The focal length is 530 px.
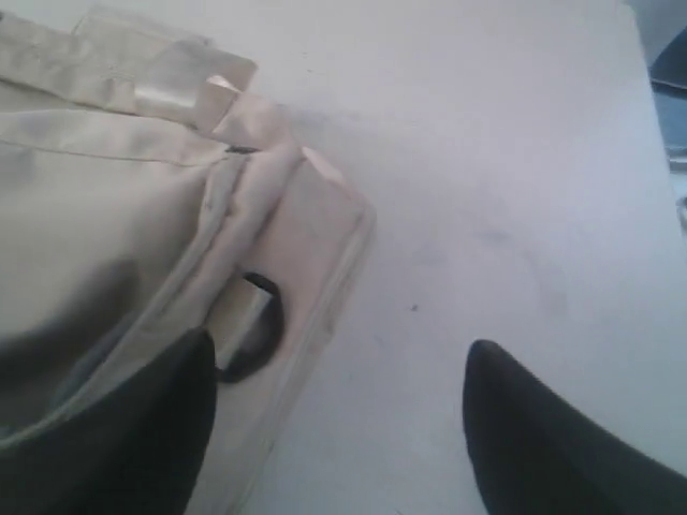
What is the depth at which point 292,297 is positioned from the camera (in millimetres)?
266

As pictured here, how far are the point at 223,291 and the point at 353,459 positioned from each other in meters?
0.185

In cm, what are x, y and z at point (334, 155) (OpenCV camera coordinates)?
(-0.7, -7.3, 48.6)

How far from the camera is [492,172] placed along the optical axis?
0.505 metres

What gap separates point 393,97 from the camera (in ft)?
1.728

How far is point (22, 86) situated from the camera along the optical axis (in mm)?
345

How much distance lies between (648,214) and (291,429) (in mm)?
389

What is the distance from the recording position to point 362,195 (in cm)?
47.1

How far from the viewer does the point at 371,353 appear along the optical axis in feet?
1.340

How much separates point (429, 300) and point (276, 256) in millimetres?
202

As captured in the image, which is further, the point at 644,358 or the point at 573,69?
the point at 573,69

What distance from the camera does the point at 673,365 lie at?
17.49 inches

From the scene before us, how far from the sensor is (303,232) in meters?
0.278

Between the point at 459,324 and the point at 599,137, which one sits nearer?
the point at 459,324

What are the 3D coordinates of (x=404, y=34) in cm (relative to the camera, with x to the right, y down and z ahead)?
(6.6, -21.3, 56.7)

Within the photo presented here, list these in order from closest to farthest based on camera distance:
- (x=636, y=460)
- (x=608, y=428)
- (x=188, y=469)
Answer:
(x=636, y=460) → (x=188, y=469) → (x=608, y=428)

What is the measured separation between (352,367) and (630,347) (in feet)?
0.778
